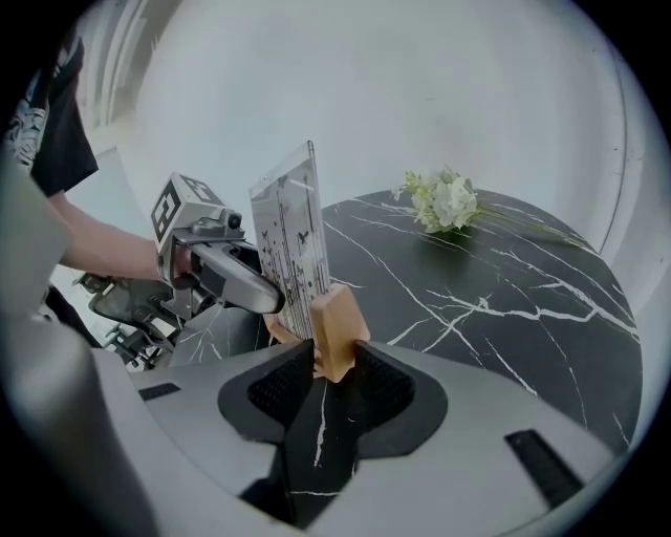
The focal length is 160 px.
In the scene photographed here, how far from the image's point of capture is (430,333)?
117mm

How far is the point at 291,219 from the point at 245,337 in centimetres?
16.2

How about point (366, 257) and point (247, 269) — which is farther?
point (366, 257)

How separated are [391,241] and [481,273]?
0.141 metres

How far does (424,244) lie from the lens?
0.715 ft

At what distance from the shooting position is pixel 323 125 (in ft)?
1.507

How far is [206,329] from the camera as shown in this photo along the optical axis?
0.667 ft

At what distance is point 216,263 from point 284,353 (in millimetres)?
95

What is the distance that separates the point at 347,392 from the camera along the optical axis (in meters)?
0.100

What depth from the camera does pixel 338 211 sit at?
505 millimetres

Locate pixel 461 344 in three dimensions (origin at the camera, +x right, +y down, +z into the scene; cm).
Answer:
(10.0, 6.3, 9.8)

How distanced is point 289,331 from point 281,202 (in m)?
0.107

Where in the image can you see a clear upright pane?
(288,236)

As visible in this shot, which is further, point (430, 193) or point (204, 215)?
point (430, 193)

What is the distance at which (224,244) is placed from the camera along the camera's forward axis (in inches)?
6.11

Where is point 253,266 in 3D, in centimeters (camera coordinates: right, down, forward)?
(-10.4, 0.2, 18.7)

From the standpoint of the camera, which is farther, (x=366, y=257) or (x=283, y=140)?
(x=283, y=140)

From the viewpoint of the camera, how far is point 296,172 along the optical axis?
0.292ft
